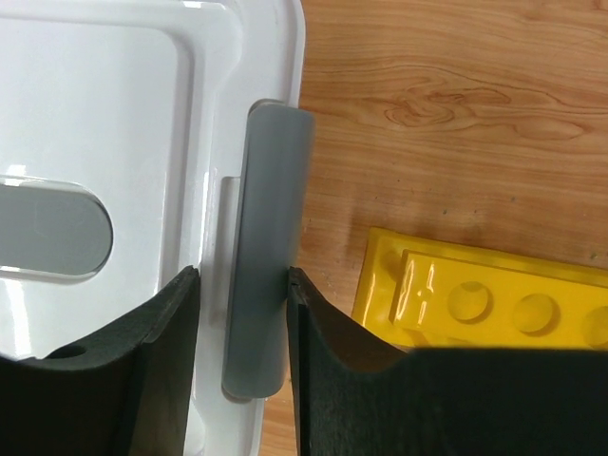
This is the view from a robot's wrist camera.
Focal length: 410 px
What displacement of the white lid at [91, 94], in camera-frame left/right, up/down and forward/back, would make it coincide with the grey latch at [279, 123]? 6.7 cm to the right, 1.3 cm down and 0.9 cm back.
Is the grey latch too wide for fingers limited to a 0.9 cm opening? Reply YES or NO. YES.
